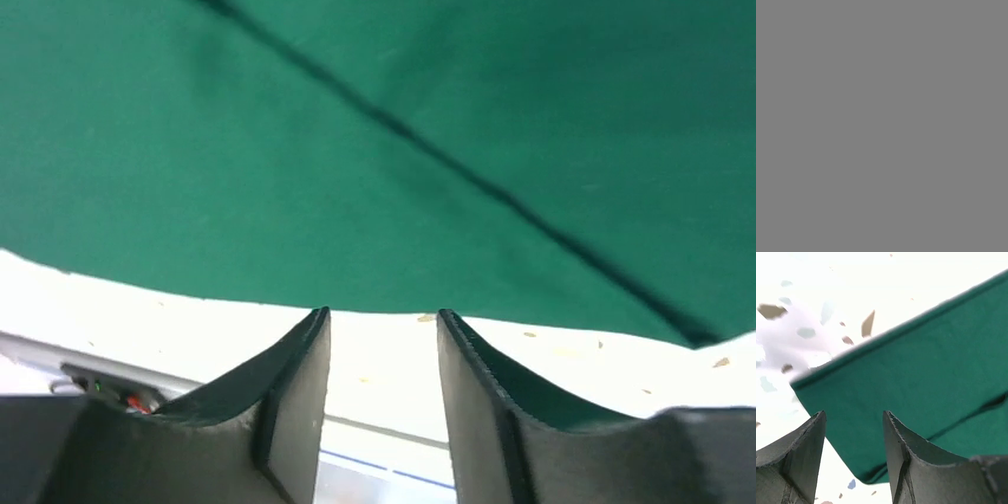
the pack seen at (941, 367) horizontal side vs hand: right
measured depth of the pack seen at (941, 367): 9.3 inches
